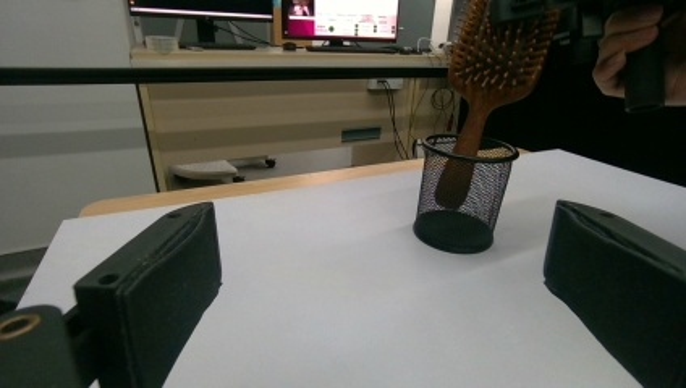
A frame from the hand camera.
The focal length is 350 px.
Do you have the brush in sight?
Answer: yes
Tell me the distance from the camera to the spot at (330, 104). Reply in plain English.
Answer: Its depth is about 1529 millimeters.
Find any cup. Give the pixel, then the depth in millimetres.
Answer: (463, 194), 315 millimeters
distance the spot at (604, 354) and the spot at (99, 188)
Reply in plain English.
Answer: Looks like 1439 millimeters.
